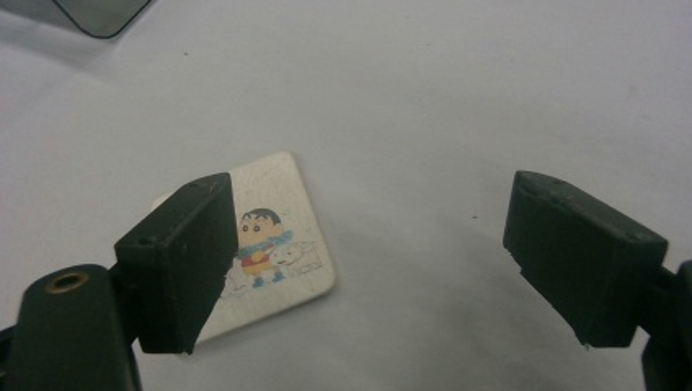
pixel of the card	x=279, y=251
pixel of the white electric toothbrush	White electric toothbrush not found.
